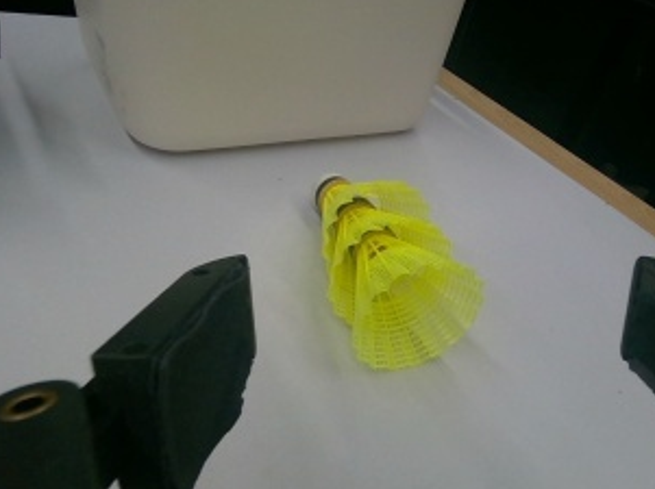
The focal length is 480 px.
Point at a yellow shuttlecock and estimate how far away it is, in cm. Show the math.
Position in the image: (403, 292)
Endpoints: (352, 182), (435, 354)
Apparent size = sqrt((435 - 352)**2 + (354 - 182)**2) = 191 px
True size ~ 10.3 cm
Distance from the camera = focal length * true size / apparent size = 480 * 10.3 / 191 = 25.9 cm
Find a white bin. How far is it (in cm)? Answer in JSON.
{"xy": [236, 68], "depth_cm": 28.8}
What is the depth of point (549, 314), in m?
0.290
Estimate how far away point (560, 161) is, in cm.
50.4
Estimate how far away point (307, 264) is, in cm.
26.9
